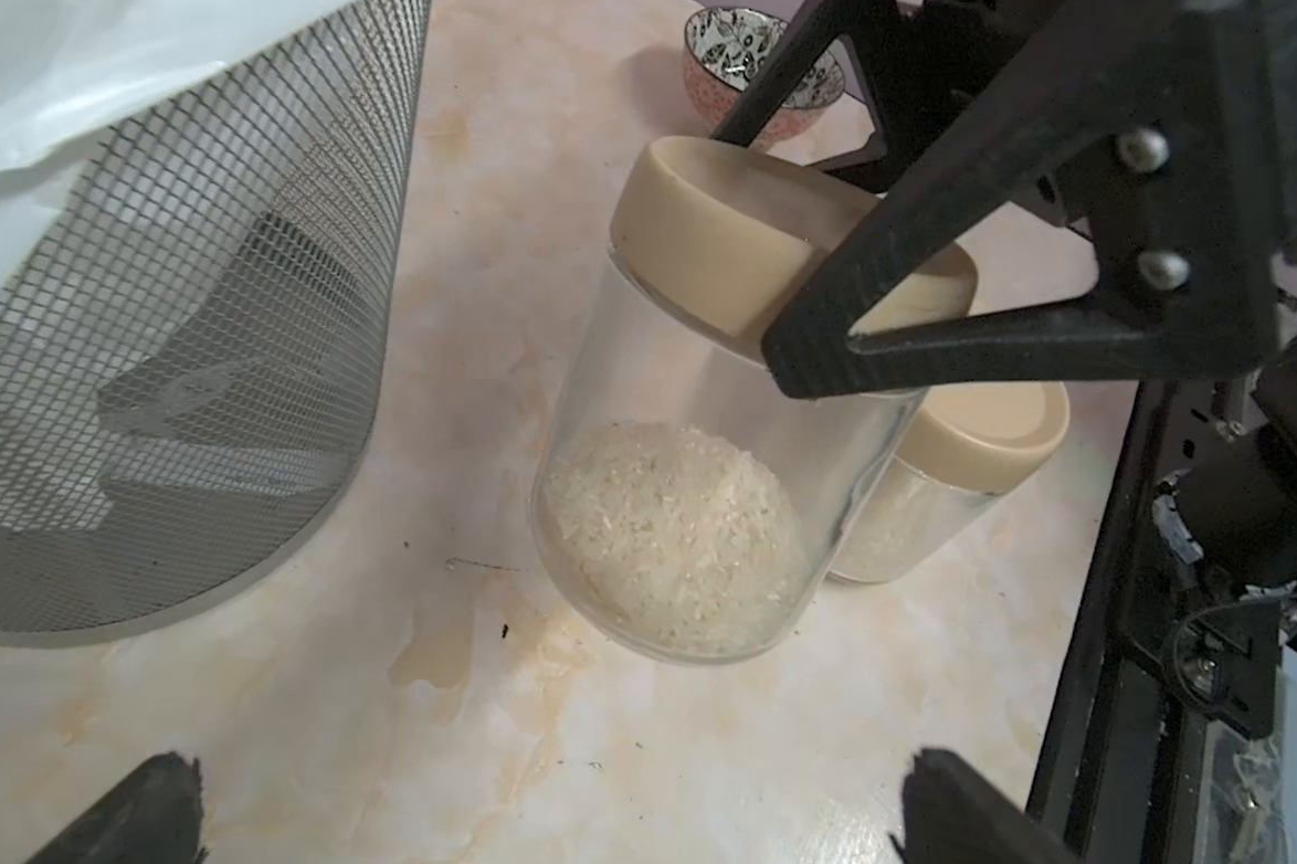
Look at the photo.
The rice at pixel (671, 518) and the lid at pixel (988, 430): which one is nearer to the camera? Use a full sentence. Comparing the rice at pixel (671, 518) and the lid at pixel (988, 430), the smaller distance from the camera belongs to the rice.
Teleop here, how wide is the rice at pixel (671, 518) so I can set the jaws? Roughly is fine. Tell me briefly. Width-wise, the rice at pixel (671, 518) comes in at 7 cm.
